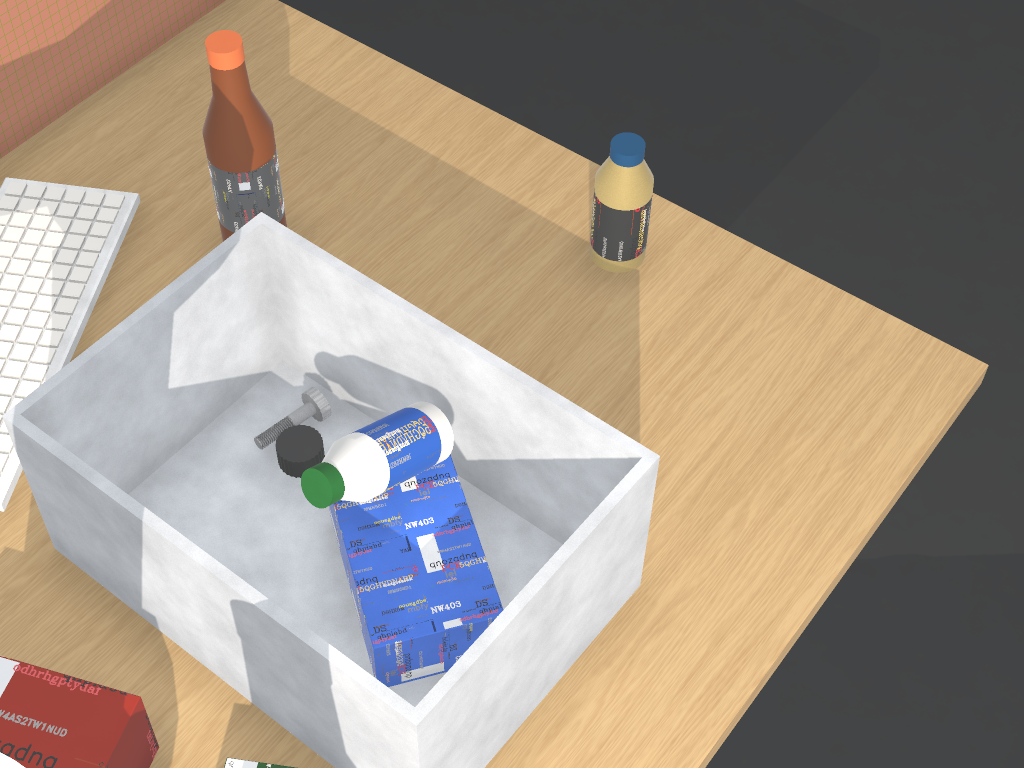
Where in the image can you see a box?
[416,575]

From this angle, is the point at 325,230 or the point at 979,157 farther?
the point at 979,157

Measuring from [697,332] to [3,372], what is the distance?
598mm

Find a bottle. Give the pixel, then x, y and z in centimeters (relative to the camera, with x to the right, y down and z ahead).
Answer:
(621, 206), at (9.5, -15.5, 133.5)

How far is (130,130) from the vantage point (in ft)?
4.955

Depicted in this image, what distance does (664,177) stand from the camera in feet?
8.390

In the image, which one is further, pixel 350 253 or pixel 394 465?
pixel 350 253

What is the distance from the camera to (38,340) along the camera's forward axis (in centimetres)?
131.9

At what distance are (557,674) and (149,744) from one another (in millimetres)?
295

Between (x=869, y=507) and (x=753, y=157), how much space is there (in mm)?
1440

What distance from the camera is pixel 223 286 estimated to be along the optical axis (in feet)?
3.922

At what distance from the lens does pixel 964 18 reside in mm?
2838

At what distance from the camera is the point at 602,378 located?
1.321 m

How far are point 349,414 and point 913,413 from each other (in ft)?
1.570

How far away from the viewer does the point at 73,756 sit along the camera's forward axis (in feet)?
3.312

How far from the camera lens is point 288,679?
103.2 cm

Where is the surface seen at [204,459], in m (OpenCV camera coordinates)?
(-0.252, 0.062, 1.256)

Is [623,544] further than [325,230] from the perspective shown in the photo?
No

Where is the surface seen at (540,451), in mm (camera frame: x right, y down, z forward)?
(21, 50, 1141)
